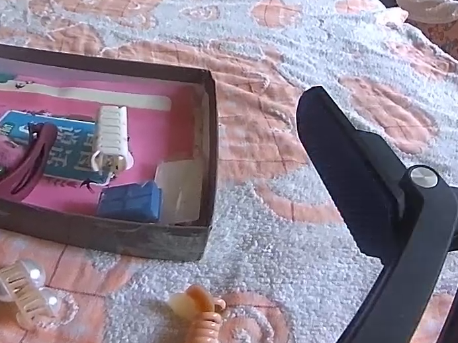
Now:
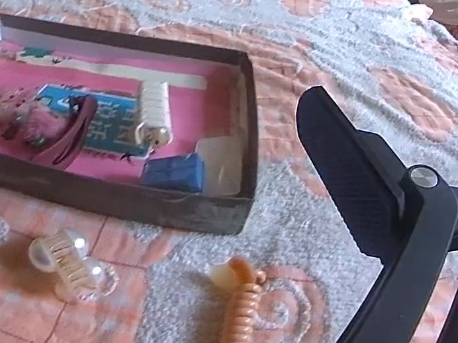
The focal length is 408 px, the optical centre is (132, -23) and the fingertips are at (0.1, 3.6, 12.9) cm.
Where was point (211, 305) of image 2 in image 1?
[170, 333]
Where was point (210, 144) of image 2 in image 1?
[170, 168]
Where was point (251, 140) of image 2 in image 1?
[211, 164]
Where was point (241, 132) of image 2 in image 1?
[203, 155]
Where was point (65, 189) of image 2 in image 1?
[23, 219]
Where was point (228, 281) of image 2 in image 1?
[187, 309]
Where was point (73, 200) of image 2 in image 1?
[32, 229]
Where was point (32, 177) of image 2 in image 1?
out of view
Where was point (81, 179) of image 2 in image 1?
[37, 210]
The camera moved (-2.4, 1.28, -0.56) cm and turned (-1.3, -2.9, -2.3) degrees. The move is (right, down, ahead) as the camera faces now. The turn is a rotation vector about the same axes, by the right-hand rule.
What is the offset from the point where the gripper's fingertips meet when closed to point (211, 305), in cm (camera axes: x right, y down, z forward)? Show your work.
Match in image 1: (170, 333)
Lens distortion: too large to triangulate
Depth: about 18.2 cm
Right of the camera: about 4.7 cm
Down from the camera: about 19.8 cm
From the fingertips = (right, down, depth) - fingertips = (4.7, 19.8, 18.2) - (0.1, 3.6, 12.9) = (4.6, 16.2, 5.3) cm
Between the fingers? no
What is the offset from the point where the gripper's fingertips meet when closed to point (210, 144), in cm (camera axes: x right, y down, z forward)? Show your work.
Match in image 1: (170, 168)
Lens distortion: too large to triangulate
Depth: about 30.9 cm
Right of the camera: about 6.3 cm
Down from the camera: about 13.7 cm
From the fingertips = (right, down, depth) - fingertips = (6.3, 13.7, 30.9) - (0.1, 3.6, 12.9) = (6.2, 10.1, 18.0) cm
Between the fingers? no
